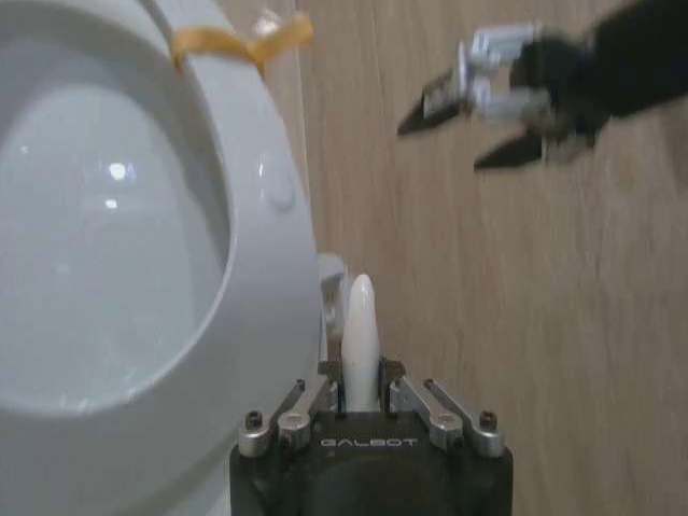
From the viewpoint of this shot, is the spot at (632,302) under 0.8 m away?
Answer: Yes.
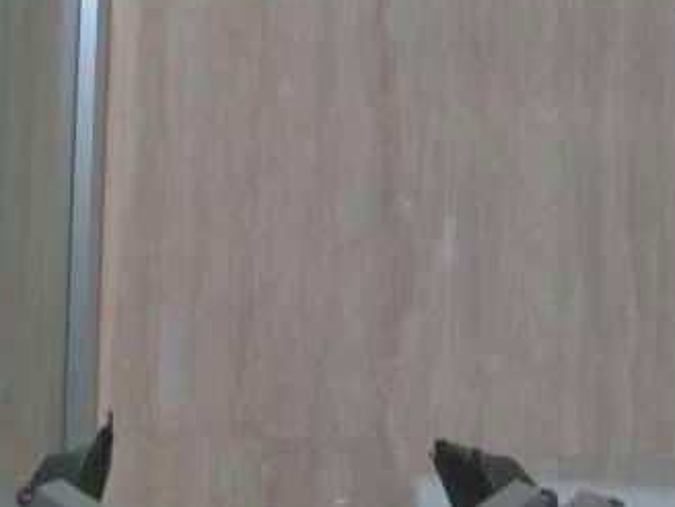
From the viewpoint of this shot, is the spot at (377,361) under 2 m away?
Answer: Yes.
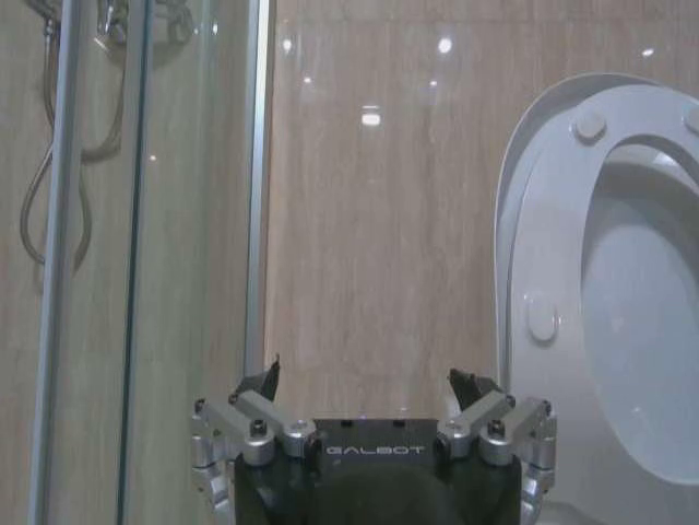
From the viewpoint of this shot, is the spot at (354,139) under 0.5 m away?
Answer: No.
